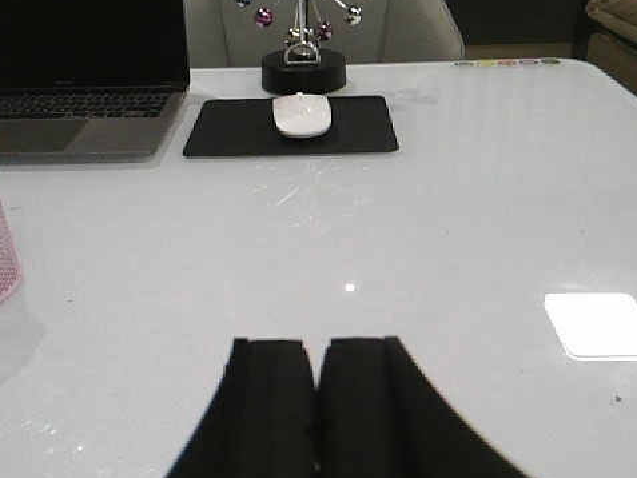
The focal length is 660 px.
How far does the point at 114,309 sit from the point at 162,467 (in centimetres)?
13.6

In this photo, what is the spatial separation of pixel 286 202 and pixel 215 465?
465 millimetres

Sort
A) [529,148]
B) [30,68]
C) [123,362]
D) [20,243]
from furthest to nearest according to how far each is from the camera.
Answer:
[30,68], [529,148], [20,243], [123,362]

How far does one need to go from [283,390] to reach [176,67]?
738 mm

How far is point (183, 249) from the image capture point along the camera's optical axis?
48.1 cm

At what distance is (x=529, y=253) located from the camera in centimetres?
46.7

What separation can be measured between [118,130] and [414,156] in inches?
11.79

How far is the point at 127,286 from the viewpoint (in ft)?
1.451

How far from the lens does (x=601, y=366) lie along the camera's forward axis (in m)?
0.370

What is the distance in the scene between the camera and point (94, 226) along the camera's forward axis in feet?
1.680

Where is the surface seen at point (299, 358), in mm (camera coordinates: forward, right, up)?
(109, -3, -20)

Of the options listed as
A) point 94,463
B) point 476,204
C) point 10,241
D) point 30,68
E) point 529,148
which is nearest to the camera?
point 94,463

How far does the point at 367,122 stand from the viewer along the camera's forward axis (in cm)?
68.6

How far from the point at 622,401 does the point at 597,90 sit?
20.18 inches

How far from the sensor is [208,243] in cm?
48.6

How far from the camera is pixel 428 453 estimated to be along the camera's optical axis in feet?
0.269

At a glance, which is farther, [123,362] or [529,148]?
[529,148]

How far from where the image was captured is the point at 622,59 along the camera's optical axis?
146.3 cm

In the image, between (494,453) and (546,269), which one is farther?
(546,269)

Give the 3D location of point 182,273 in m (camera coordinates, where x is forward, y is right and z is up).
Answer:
(0.454, -0.094, -0.023)

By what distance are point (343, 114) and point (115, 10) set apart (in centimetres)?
29.9

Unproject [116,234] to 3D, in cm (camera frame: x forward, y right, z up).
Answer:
(50.1, -15.4, 0.4)

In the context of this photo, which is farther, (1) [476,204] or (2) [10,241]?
(1) [476,204]
